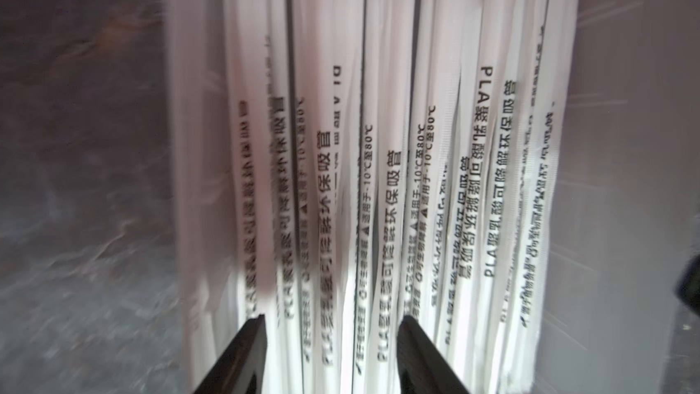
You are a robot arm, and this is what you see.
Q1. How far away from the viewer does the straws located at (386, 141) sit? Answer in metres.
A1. 0.117 m or so.

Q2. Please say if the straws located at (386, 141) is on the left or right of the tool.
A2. Right, I think.

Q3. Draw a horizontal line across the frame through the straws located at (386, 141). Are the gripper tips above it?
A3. No.

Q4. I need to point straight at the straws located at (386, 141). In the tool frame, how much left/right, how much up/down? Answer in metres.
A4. It's 0.024 m to the right and 0.046 m up.

